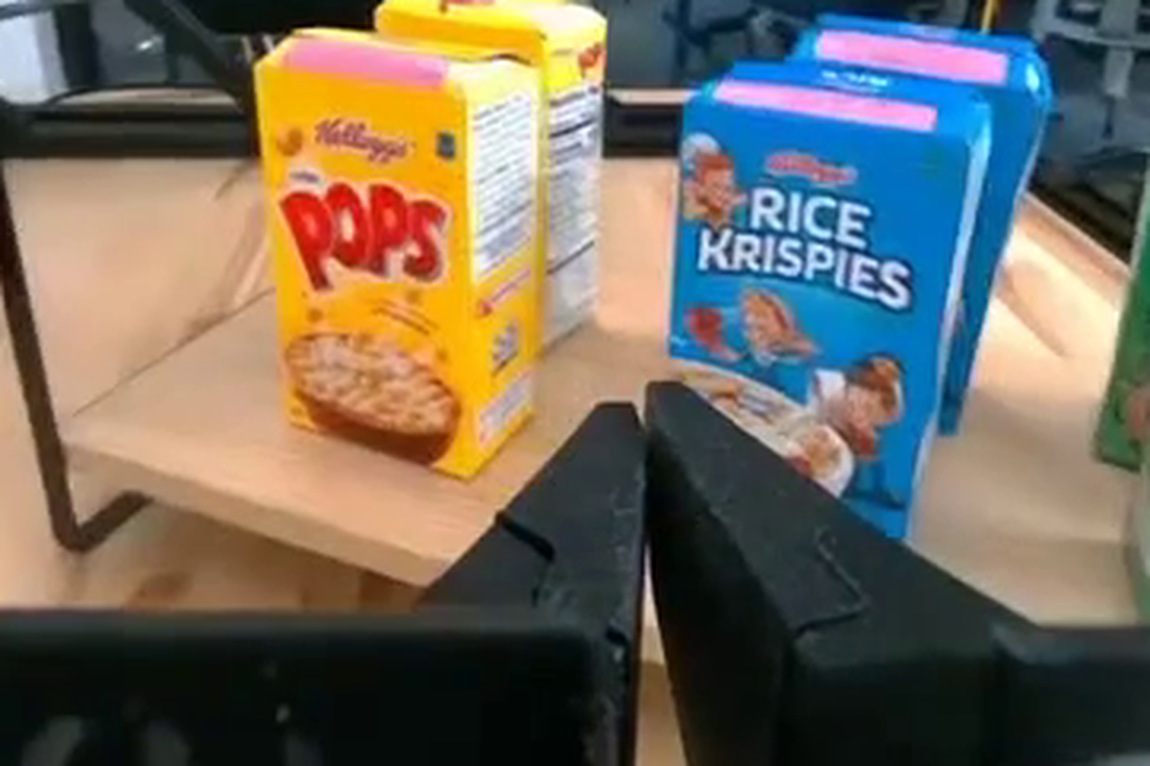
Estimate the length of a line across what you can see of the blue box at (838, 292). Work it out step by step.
Physical span ≈ 6.8 cm
Opposite edges: (678, 262), (953, 315)
Apparent span = √((953 − 678)² + (315 − 262)²) = 280 px
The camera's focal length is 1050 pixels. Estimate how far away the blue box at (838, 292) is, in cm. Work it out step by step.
Distance = focal length × physical span / apparent span = 1050 × 6.8 / 280 = 25.5 cm
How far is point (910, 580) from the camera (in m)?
0.065
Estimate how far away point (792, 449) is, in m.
0.280
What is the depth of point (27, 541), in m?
0.351
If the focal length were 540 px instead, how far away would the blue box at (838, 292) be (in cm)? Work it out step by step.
Distance = focal length × physical span / apparent span = 540 × 6.8 / 280 = 13.1 cm
